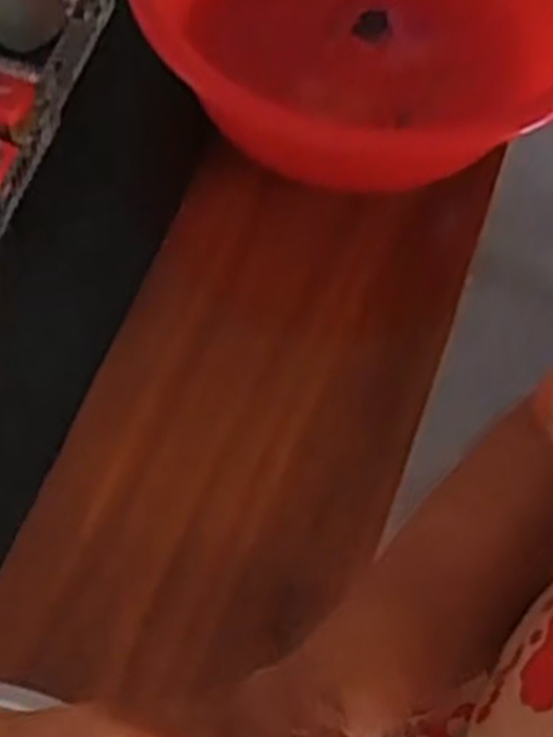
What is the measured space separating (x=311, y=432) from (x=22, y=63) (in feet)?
1.041

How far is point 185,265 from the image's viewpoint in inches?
27.13

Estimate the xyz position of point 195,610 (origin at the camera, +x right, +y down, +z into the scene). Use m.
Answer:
(-0.042, 0.128, 0.560)

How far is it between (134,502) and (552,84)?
0.351 metres

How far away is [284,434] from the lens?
0.638m

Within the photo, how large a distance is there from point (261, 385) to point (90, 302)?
0.126 meters

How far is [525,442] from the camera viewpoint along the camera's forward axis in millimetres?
405

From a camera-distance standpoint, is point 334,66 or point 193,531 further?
point 334,66

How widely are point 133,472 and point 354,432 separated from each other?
0.441ft

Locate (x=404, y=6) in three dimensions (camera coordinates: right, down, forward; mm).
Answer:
(85, -246, 795)

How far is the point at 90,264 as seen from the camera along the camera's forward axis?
2.304ft

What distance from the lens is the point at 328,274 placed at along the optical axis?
0.710 metres

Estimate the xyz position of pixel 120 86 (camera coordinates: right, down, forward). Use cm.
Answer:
(-10.8, -19.2, 76.4)

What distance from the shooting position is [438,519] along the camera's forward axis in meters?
0.388

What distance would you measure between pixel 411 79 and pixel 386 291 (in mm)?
164

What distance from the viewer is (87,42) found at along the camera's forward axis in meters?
0.775

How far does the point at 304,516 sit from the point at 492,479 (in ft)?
0.730

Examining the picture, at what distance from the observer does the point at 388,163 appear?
0.679 meters

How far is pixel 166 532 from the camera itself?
23.07 inches
